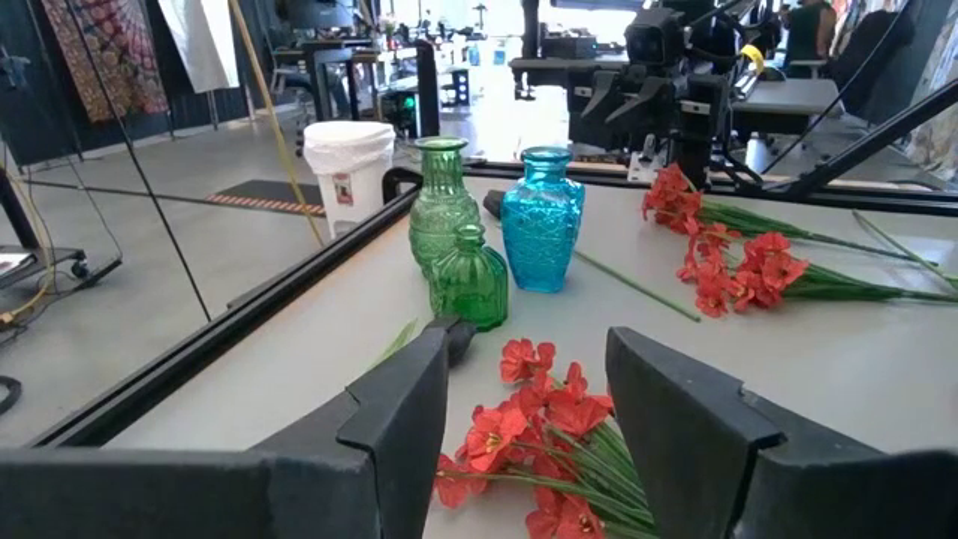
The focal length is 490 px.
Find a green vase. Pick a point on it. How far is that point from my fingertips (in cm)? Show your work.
Where the fingertips would meet: pixel (527, 359), depth ~ 11.0 cm
Green vase: pixel (470, 274), depth ~ 39.4 cm
Ahead = object depth - fingertip depth = 39.4 - 11.0 = 28.4 cm
Right of the fingertips ~ -2.0 cm
Down from the fingertips ~ -1.9 cm
Straight-line distance = sqrt(ahead**2 + right**2 + down**2) = sqrt(28.4**2 + (-2.0)**2 + (-1.9)**2) = 28.5 cm
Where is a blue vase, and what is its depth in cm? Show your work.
Position in the image: (544, 201)
Edges: (530, 289), (551, 146)
Size in the image = sqrt((551 - 530)**2 + (289 - 146)**2) = 145 px
True size ~ 13.3 cm
Distance = focal length * true size / size in the image = 490 * 13.3 / 145 = 44.9 cm
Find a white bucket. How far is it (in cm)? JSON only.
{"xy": [348, 147], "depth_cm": 205.5}
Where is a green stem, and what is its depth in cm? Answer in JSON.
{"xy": [590, 261], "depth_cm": 51.7}
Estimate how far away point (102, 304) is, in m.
2.22
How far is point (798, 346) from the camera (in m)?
0.38
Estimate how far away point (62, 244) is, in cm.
279.0
